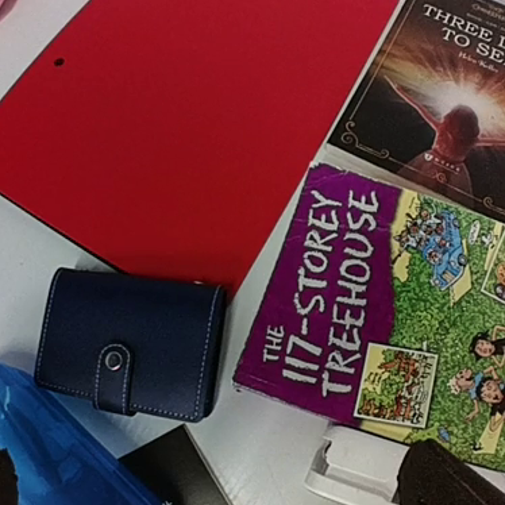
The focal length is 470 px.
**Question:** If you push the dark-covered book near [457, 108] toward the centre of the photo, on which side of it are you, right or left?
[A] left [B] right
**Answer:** B

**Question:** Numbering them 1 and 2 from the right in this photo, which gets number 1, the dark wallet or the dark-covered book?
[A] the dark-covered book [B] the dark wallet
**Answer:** A

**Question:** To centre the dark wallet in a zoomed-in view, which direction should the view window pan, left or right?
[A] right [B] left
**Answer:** B

